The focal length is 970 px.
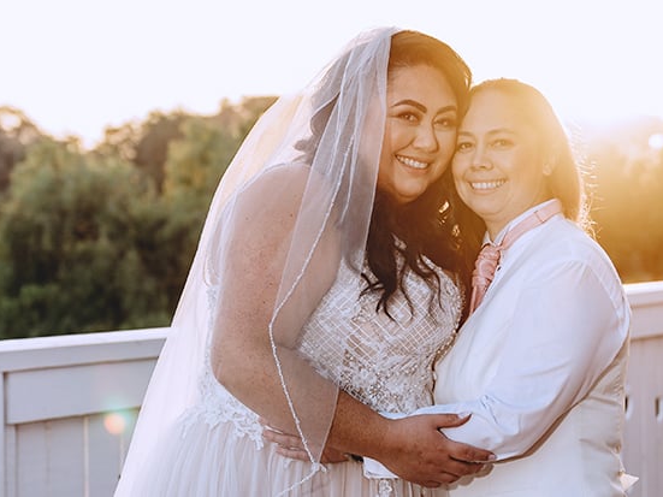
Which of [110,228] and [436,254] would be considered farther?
[110,228]

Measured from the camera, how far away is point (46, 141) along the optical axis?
25.6m

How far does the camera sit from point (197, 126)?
2603 centimetres

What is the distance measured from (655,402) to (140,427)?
6.56 feet

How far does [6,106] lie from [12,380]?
30.4 metres

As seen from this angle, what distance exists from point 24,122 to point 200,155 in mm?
8218

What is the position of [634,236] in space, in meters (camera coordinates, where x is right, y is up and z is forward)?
(6.51, 0.26, 20.59)

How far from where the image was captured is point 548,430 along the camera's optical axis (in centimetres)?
200

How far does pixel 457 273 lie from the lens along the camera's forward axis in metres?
2.28

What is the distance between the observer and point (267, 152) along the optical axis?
221 cm

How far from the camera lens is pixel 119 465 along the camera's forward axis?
244cm

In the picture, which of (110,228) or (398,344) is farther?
(110,228)

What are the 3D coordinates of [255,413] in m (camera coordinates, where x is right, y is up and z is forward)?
(-0.16, -0.35, 2.05)

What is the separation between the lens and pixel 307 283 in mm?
1968

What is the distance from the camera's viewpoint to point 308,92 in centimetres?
216

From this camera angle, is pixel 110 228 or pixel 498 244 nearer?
pixel 498 244

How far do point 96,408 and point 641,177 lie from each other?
18592mm

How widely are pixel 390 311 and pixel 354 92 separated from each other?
0.47 m

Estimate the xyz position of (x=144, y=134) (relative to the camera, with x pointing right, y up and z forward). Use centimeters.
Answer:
(-590, 362, 3100)

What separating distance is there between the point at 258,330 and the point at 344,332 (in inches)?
8.0

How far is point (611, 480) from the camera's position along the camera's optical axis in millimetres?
2019
